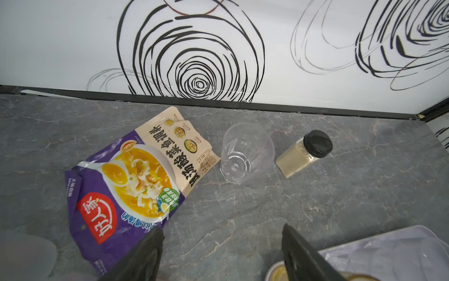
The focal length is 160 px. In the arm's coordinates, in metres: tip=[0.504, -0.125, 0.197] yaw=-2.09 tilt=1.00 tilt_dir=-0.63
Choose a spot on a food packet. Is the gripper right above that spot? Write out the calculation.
Food packet: at (128, 187)
Spot straight below the gripper: (201, 238)
Offset right in the picture: about -0.122 m
Offset up in the picture: about 0.066 m
Picture right, in the arm's axes = (cos(yaw), sin(yaw)) = (cos(-2.09), sin(-2.09)) = (-0.496, -0.868)
Picture up, in the arm's axes = (-sin(yaw), cos(yaw)) = (0.868, -0.496)
Move = offset right * picture right + offset up * picture up = -0.122 * (-0.496, -0.868) + 0.066 * (0.868, -0.496) = (0.118, 0.073) m
Goal = tip + move = (0.504, -0.125) + (0.118, 0.073) = (0.622, -0.052) m
Distance to move = sqrt(0.118^2 + 0.073^2) = 0.139 m
Lined up (within 0.02 m)? 0.139 >= 0.02, so no
